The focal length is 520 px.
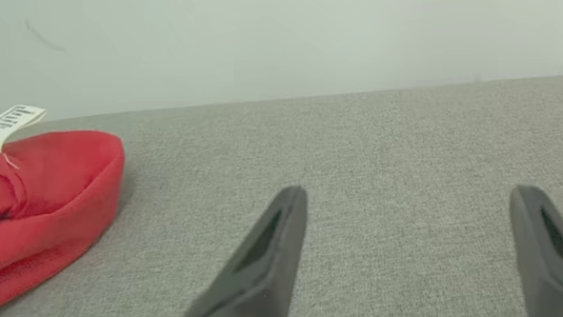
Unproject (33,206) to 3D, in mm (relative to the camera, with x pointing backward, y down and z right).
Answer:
(-260, 22, -110)

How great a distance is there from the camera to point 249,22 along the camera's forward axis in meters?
0.544

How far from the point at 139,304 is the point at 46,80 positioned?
42.4 centimetres

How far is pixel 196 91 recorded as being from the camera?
1.925 feet

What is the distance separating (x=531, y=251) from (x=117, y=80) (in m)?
0.556

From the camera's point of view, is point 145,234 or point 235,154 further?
point 235,154

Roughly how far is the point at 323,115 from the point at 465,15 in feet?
0.825

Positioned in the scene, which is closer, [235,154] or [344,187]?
[344,187]

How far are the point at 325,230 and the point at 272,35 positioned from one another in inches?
13.29

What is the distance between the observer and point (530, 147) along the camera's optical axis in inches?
11.23

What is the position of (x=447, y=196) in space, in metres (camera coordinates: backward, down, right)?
(-0.259, 0.020, 0.086)

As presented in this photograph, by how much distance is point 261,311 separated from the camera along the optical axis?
8.2 centimetres

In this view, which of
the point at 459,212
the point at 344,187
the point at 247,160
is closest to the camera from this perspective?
the point at 459,212

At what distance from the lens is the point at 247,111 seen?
40.1 centimetres

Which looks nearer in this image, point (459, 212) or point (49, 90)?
point (459, 212)

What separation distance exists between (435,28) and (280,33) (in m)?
0.163

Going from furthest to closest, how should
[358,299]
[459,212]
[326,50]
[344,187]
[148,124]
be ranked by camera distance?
[326,50] → [148,124] → [344,187] → [459,212] → [358,299]

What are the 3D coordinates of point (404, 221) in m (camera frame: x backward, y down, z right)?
(-0.248, 0.031, 0.060)

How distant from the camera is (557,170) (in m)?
0.262

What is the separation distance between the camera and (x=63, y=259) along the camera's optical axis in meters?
0.268

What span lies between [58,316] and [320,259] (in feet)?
0.371

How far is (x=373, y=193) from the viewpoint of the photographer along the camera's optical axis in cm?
27.2

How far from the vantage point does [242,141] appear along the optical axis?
1.153ft
